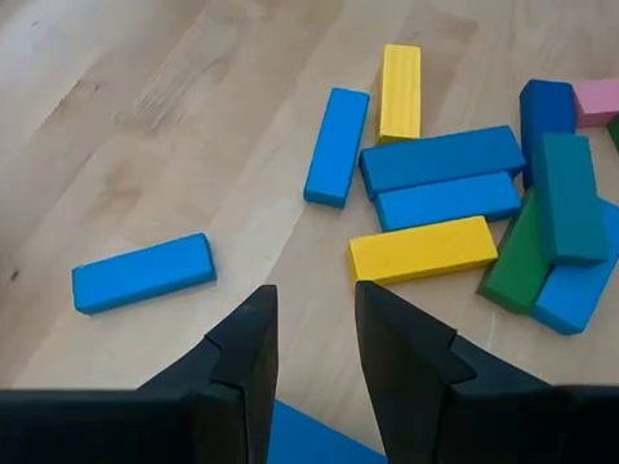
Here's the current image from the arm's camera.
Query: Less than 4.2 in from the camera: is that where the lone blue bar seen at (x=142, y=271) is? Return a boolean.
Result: false
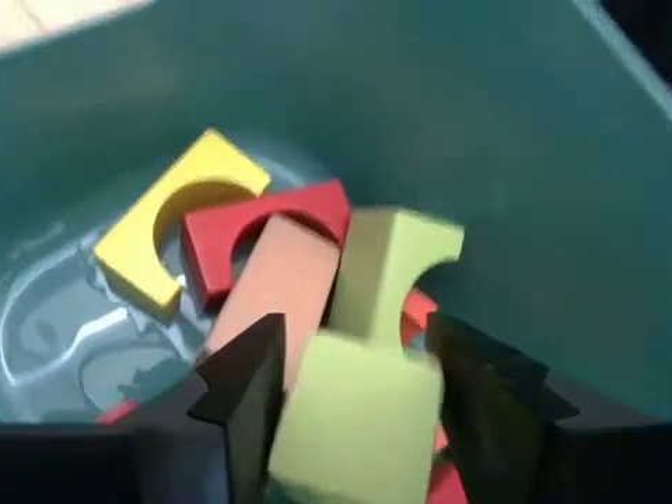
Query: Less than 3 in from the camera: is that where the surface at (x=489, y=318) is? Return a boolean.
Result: false
